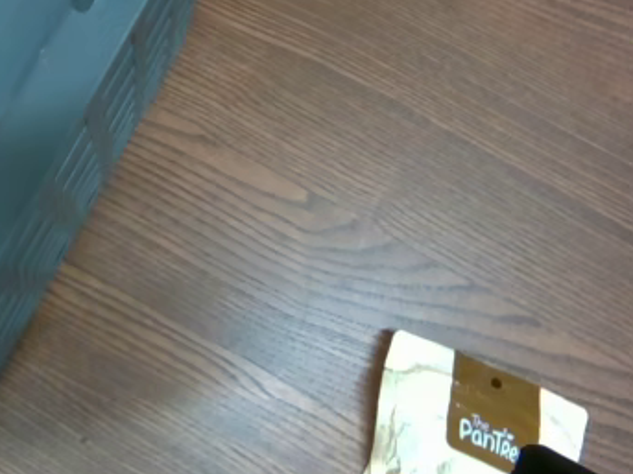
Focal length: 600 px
### The spot at pixel (238,338) vs the spot at pixel (617,94): is the first one farther from the camera?
No

### distance camera the spot at pixel (255,196)
Roughly is fine. Use a full sentence.
In this image, the depth of the spot at pixel (255,196) is roughly 418 mm.

### At what distance from the camera does the spot at pixel (368,336) appear? Roughly is fine. Use a full sentence.
Relative to the camera, the spot at pixel (368,336) sits at a depth of 422 mm.

### Let me know the depth of the spot at pixel (528,113). Roughly is fine. Use a full sentence.
The z-distance from the camera to the spot at pixel (528,113) is 470 mm.

### The spot at pixel (388,222) — depth? Roughly is fine. Use a full sentence.
In this image, the depth of the spot at pixel (388,222) is roughly 436 mm.

### depth from camera for the spot at pixel (310,19)
Roughly is fine. Use a full sentence.
The distance between the camera and the spot at pixel (310,19) comes out to 444 mm.

